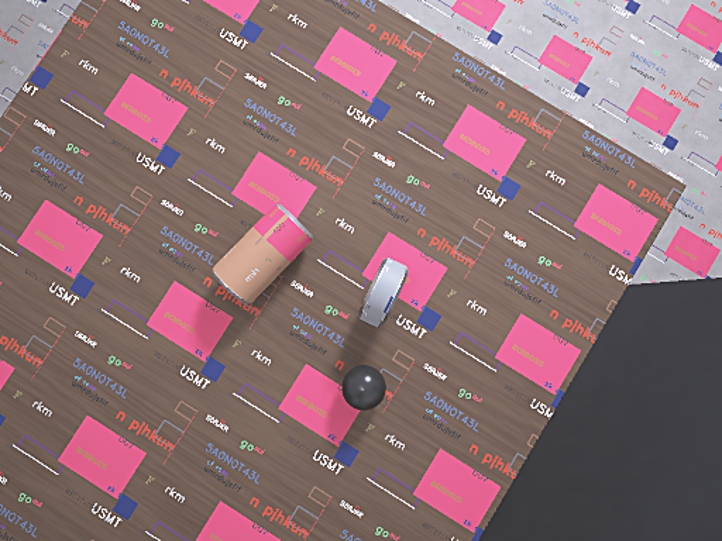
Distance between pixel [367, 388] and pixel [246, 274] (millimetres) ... 203
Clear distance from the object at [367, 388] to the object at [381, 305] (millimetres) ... 51
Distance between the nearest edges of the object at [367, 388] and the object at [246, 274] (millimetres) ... 150
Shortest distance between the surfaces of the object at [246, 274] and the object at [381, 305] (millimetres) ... 93
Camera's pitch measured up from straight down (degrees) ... 4
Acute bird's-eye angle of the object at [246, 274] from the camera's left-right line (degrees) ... 46
